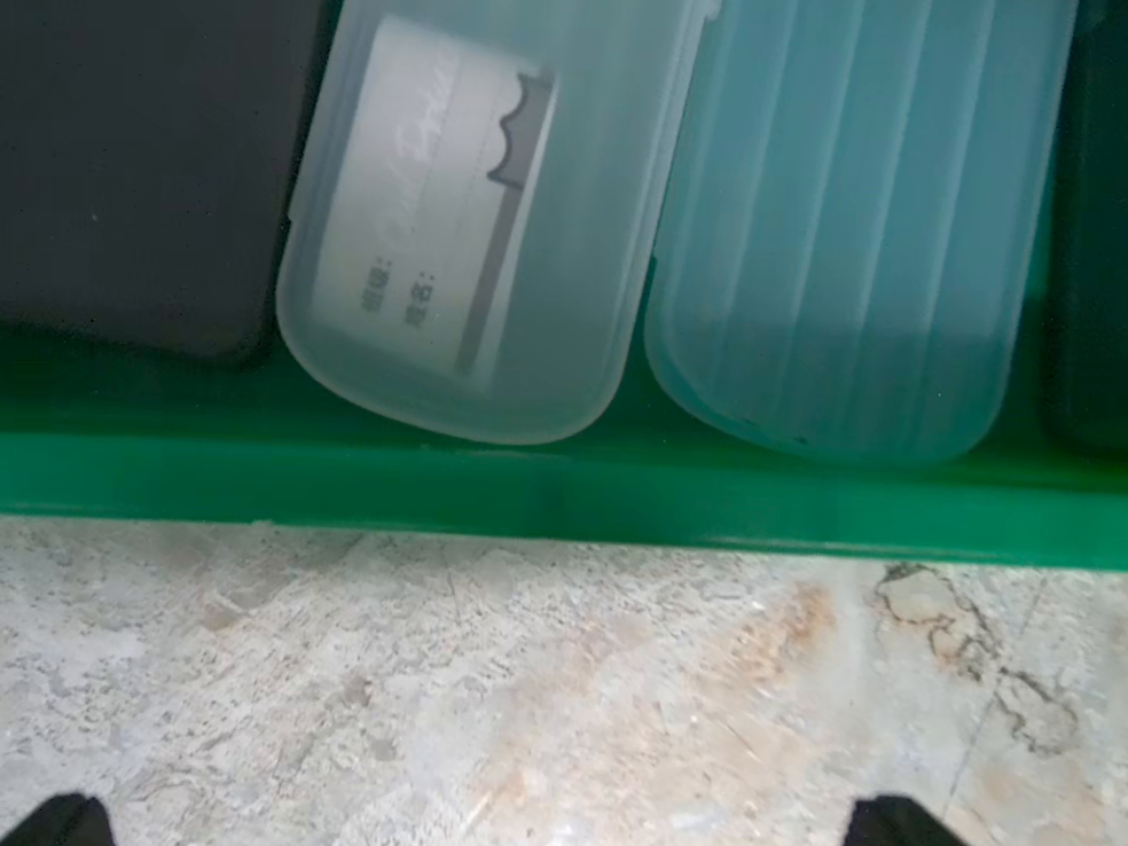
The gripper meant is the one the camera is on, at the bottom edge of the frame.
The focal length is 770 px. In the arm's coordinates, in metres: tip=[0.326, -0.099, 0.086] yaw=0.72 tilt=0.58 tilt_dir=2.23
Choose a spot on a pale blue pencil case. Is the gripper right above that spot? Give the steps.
Pale blue pencil case: at (870, 153)
Spot straight below the gripper: (468, 671)
Error right in the picture ≈ 0.085 m
Error up in the picture ≈ 0.104 m
Picture right, in the arm's axes = (cos(yaw), sin(yaw)) = (cos(0.72), sin(0.72)) = (0.752, 0.659)
Picture up, in the arm's axes = (-sin(yaw), cos(yaw)) = (-0.659, 0.752)
Move = error right × picture right + error up × picture up = 0.085 × (0.752, 0.659) + 0.104 × (-0.659, 0.752) = (-0.005, 0.134) m
Goal = tip + move = (0.326, -0.099) + (-0.005, 0.134) = (0.321, 0.035) m
Length of the move = √((-0.005)² + 0.134²) = 0.134 m
Lined up (within 0.02 m)? 0.134 ≥ 0.02, so no
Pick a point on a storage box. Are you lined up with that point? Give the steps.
Storage box: at (463, 510)
Spot straight below the gripper: (468, 671)
Error right in the picture ≈ -0.002 m
Error up in the picture ≈ 0.036 m
Picture right, in the arm's axes = (cos(yaw), sin(yaw)) = (cos(0.72), sin(0.72)) = (0.752, 0.659)
Picture up, in the arm's axes = (-sin(yaw), cos(yaw)) = (-0.659, 0.752)
Move = error right × picture right + error up × picture up = -0.002 × (0.752, 0.659) + 0.036 × (-0.659, 0.752) = (-0.025, 0.026) m
Goal = tip + move = (0.326, -0.099) + (-0.025, 0.026) = (0.301, -0.073) m
Length of the move = √((-0.025)² + 0.026²) = 0.036 m
Lined up (within 0.02 m)? 0.036 ≥ 0.02, so no
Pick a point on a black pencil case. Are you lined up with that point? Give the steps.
Black pencil case: at (130, 56)
Spot straight below the gripper: (468, 671)
Error right in the picture ≈ -0.067 m
Error up in the picture ≈ 0.117 m
Picture right, in the arm's axes = (cos(yaw), sin(yaw)) = (cos(0.72), sin(0.72)) = (0.752, 0.659)
Picture up, in the arm's axes = (-sin(yaw), cos(yaw)) = (-0.659, 0.752)
Move = error right × picture right + error up × picture up = -0.067 × (0.752, 0.659) + 0.117 × (-0.659, 0.752) = (-0.127, 0.044) m
Goal = tip + move = (0.326, -0.099) + (-0.127, 0.044) = (0.199, -0.055) m
Length of the move = √((-0.127)² + 0.044²) = 0.134 m
Lined up (within 0.02 m)? 0.134 ≥ 0.02, so no
